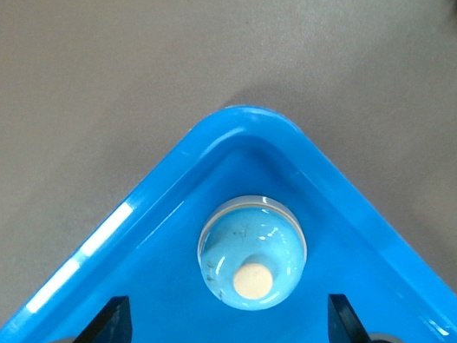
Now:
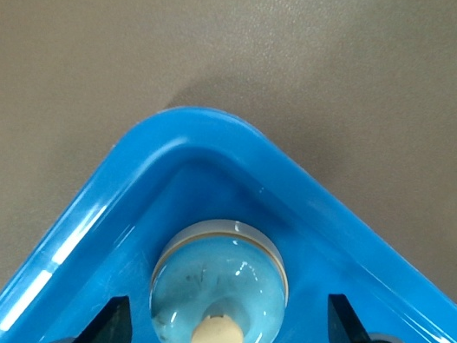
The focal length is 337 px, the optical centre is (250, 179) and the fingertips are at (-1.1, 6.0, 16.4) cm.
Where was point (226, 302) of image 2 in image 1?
[261, 254]
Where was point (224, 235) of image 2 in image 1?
[262, 207]
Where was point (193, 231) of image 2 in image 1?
[238, 201]
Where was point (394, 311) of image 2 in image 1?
[397, 291]
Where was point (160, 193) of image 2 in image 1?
[213, 170]
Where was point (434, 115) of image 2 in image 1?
[434, 128]
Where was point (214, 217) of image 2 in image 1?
[254, 193]
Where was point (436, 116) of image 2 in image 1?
[435, 129]
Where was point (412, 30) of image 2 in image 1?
[420, 61]
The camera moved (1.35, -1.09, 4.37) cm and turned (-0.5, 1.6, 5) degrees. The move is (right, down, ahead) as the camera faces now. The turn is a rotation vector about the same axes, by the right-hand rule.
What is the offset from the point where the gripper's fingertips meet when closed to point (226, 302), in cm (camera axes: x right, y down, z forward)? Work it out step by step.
Same point in image 1: (261, 254)
Lens distortion: small
With the camera's turn undone = (261, 254) rotated by (0.5, -1.6, -5) degrees = (258, 250)
Disparity in y = 250 - 302 = -52 px
Pixels from centre = 250 - 179 = 71 px
Depth = (focal length · move down - pixels from centre · move ahead) / disparity = (337 · (-1.09) - 71 · 4.37) / (-52) = (-367.33 - 310.27) / (-52) = -677.6 / (-52) = 13.0 cm
Right of the camera = (x - centre x) · depth / focal length = (226 - 250) · 13.0 / 337 = -0.9 cm
Down from the camera = (y - centre y) · depth / focal length = (302 - 179) · 13.0 / 337 = 4.7 cm
From the fingertips = (right, down, depth) - fingertips = (-0.9, 4.7, 13.0) - (-1.1, 6.0, 16.4) = (0.2, -1.3, -3.4) cm
Between the fingers? maybe
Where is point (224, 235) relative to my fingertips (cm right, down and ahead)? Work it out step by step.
Same point in image 1: (262, 207)
Lens distortion: small
With the camera's turn undone = (262, 207) rotated by (0.5, -1.6, -5) degrees = (255, 203)
Disparity in y = 203 - 235 = -32 px
Pixels from centre = 203 - 179 = 24 px
Depth = (focal length · move down - pixels from centre · move ahead) / disparity = (337 · (-1.09) - 24 · 4.37) / (-32) = (-367.33 - 104.88) / (-32) = -472.21 / (-32) = 14.8 cm
Right of the camera = (x - centre x) · depth / focal length = (224 - 250) · 14.8 / 337 = -1.1 cm
Down from the camera = (y - centre y) · depth / focal length = (235 - 179) · 14.8 / 337 = 2.5 cm
From the fingertips = (right, down, depth) - fingertips = (-1.1, 2.5, 14.8) - (-1.1, 6.0, 16.4) = (0.0, -3.5, -1.6) cm
Between the fingers? no
